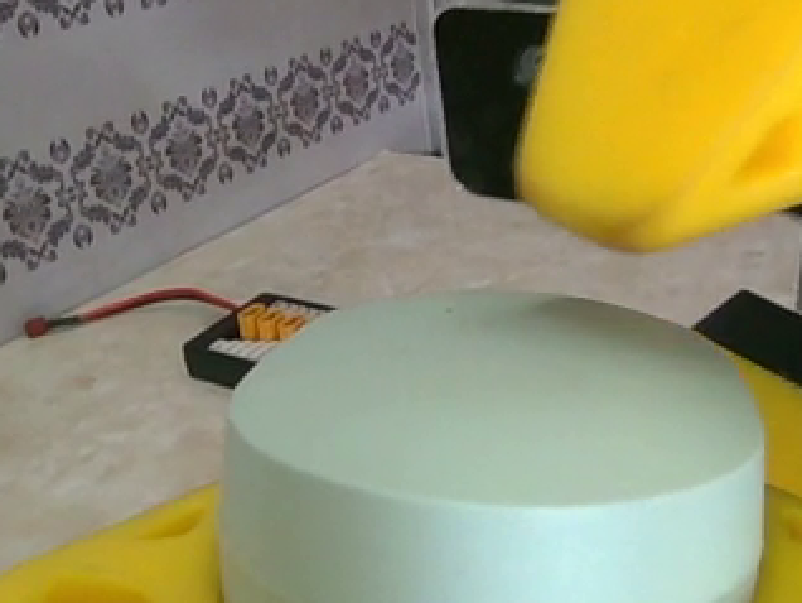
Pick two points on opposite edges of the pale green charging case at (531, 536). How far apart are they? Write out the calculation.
Real span: about 3.6 cm
Edges: (218, 536), (762, 536)
Span in the image = 762 - 218 = 544 px
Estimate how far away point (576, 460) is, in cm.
6.1
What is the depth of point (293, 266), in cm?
64.7
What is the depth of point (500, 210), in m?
0.707
